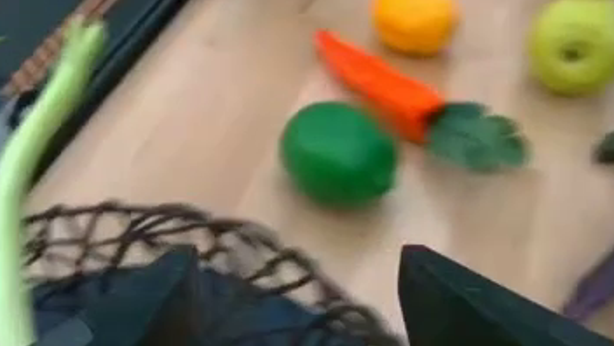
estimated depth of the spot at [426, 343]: 9.6 centimetres
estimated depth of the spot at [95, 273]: 29.4 centimetres
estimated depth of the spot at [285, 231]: 38.3 centimetres
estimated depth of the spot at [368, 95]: 44.2 centimetres
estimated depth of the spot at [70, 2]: 208.8 centimetres
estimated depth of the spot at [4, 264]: 23.5 centimetres
